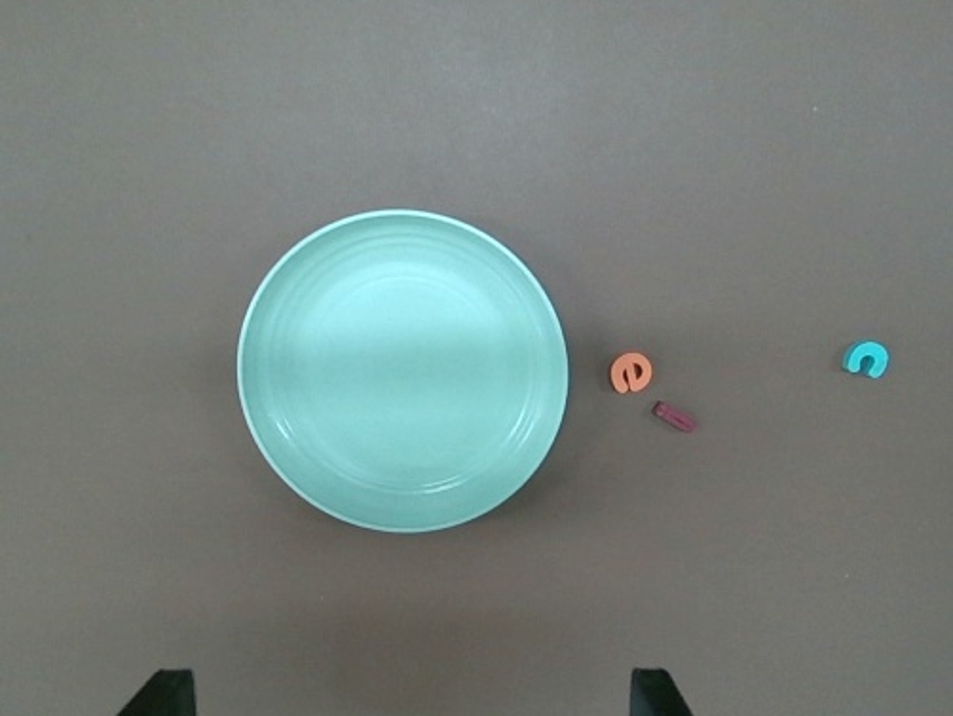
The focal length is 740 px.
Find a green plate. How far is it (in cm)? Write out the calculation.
Location: (403, 369)
Edge pixels: (238, 371), (566, 371)
Size in pixels = 566 - 238 = 328 px
Real size ≈ 19.6 cm
Distance = focal length × real size / size in pixels = 740 × 19.6 / 328 = 44.2 cm
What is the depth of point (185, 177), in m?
0.43
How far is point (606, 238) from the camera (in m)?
0.44
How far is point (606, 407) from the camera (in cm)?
47.0
